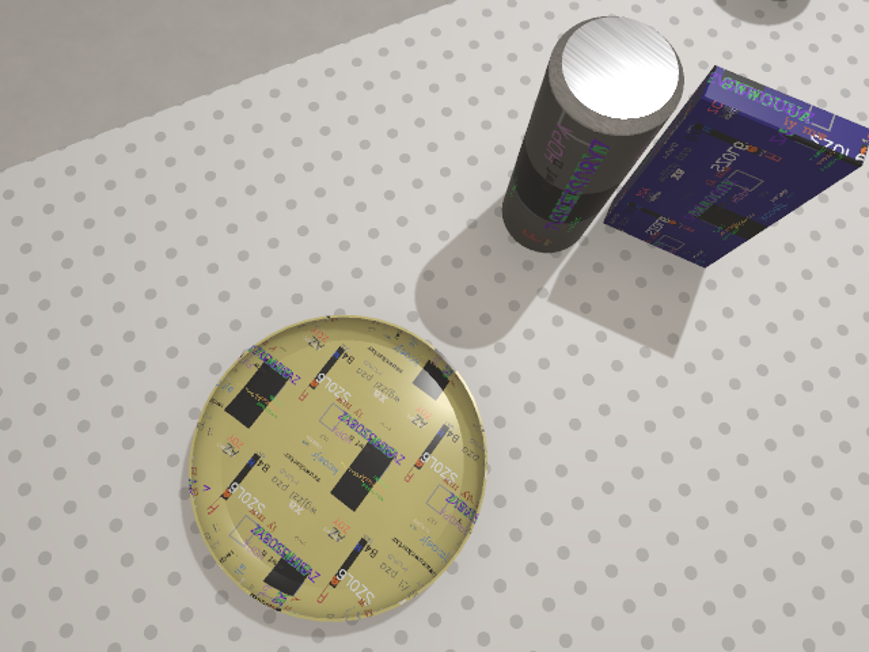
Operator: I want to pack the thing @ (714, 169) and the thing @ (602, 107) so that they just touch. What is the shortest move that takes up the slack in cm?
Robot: 1.0 cm
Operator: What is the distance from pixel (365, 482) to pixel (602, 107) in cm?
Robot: 21.4 cm
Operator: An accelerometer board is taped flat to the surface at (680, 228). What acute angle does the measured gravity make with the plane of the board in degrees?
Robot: 0 deg
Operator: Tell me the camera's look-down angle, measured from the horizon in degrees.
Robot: 77 deg
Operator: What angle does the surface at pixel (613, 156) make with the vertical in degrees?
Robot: 0 deg
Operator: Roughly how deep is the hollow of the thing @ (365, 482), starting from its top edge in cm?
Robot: 1.4 cm
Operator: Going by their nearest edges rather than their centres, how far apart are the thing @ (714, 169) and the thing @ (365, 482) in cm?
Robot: 13.2 cm
